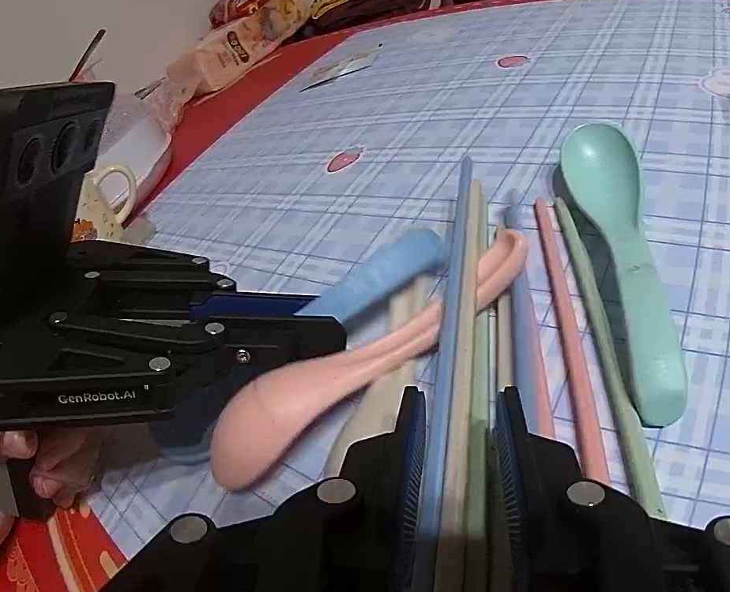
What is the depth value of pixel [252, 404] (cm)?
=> 16.1 centimetres
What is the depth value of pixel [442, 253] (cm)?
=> 20.1 centimetres
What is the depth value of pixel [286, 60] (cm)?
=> 67.3 centimetres
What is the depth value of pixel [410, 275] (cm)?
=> 19.5 centimetres
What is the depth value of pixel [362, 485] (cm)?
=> 8.9 centimetres
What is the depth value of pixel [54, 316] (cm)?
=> 15.1 centimetres
